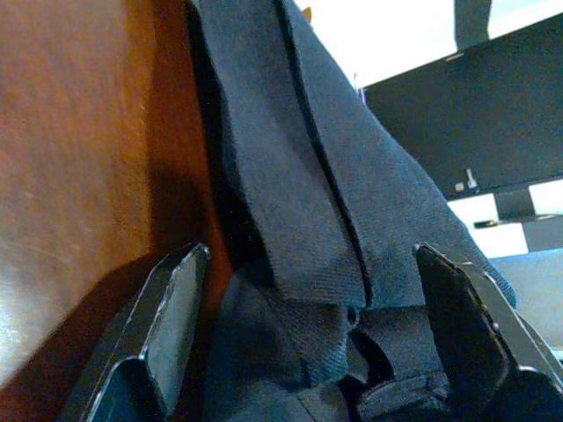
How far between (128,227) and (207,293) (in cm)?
3.5

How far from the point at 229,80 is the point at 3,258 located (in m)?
0.09

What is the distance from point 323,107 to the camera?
0.452 feet

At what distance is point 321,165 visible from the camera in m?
0.13

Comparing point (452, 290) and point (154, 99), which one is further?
point (154, 99)

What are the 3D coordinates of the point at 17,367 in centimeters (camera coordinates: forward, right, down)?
(7.0, -5.3, 3.1)

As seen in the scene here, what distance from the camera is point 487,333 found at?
0.07 m

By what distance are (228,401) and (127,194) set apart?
6.5cm

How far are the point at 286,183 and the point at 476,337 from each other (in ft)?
0.22

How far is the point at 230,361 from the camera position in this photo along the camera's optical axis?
10.2 centimetres

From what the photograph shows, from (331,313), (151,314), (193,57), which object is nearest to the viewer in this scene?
(151,314)

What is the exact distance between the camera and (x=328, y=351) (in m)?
0.10

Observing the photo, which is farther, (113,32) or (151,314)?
(113,32)

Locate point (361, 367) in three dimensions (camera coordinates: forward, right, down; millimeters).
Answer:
(133, 29, 59)

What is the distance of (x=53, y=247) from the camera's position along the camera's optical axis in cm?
8.1

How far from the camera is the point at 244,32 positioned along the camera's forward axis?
137mm

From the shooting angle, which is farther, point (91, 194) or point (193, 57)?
point (193, 57)

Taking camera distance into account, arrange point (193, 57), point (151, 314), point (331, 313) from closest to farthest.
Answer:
point (151, 314), point (331, 313), point (193, 57)

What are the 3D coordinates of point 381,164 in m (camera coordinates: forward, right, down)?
(0.143, 0.039, -0.018)

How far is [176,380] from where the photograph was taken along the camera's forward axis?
3.10 inches

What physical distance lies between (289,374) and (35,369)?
0.06 meters

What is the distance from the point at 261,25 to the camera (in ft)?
0.46
